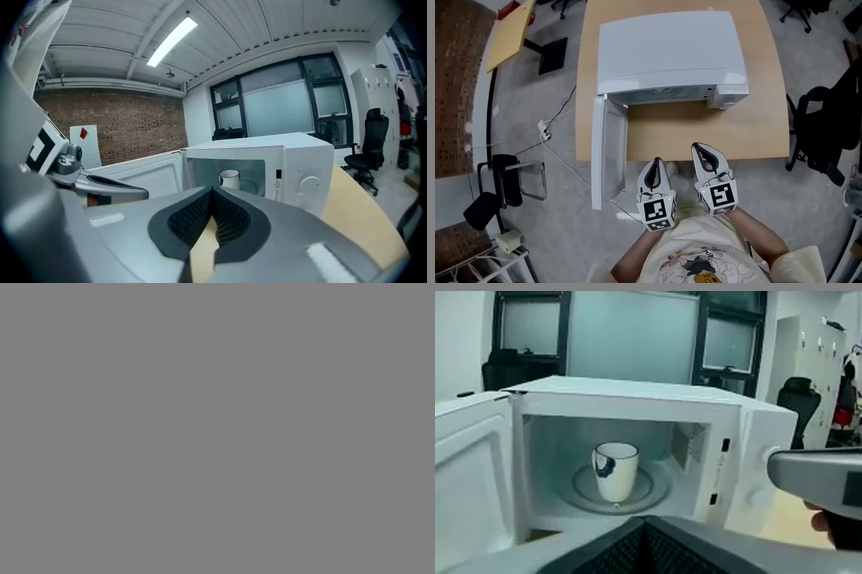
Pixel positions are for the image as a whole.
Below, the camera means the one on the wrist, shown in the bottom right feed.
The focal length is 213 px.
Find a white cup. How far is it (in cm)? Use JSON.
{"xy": [614, 472], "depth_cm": 35.1}
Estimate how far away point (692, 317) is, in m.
2.458
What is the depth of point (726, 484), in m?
0.328
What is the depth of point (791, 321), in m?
2.025
